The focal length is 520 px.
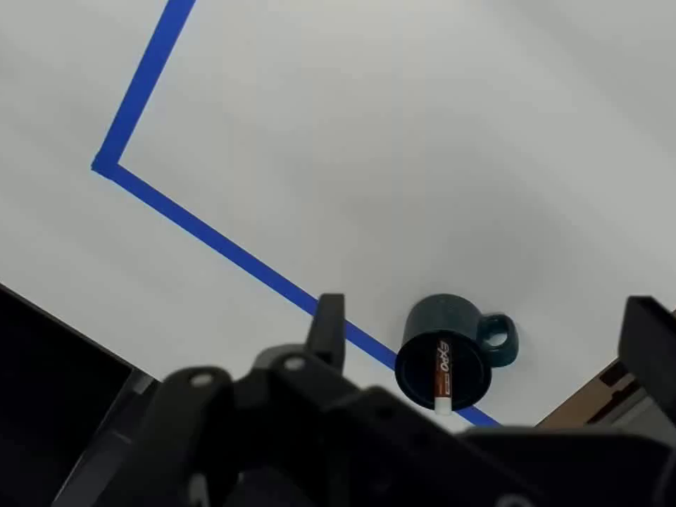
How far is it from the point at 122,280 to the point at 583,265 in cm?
56.5

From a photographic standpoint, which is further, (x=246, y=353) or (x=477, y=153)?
(x=246, y=353)

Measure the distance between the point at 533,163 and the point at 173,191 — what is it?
405 mm

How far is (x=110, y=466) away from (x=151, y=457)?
1240 mm

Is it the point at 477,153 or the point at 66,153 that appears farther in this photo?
the point at 66,153

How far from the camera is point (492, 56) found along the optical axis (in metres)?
0.48

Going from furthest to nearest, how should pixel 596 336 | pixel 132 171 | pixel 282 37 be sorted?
1. pixel 132 171
2. pixel 596 336
3. pixel 282 37

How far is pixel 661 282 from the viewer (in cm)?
53.3

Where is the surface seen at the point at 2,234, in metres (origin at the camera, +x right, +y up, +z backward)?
(-0.430, 0.025, -0.707)

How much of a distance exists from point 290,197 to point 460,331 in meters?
0.24

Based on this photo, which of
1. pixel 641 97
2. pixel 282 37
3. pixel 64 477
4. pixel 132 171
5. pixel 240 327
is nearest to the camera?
pixel 641 97

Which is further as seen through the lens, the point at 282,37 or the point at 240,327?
the point at 240,327

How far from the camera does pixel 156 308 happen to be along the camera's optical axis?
0.70 m

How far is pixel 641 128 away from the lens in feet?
1.56

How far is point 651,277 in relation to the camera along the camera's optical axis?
0.53 m

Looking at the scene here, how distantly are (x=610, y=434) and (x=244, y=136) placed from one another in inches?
20.82

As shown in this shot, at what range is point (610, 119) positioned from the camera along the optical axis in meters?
0.48

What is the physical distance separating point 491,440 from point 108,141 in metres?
0.62

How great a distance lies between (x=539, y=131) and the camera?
0.50 meters

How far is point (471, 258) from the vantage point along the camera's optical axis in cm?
57.1

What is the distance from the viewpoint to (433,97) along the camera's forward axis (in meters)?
0.51

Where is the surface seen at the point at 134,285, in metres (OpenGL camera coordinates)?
(-0.261, -0.042, -0.694)

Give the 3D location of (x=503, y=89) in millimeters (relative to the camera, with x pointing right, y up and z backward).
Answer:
(160, 160, -490)
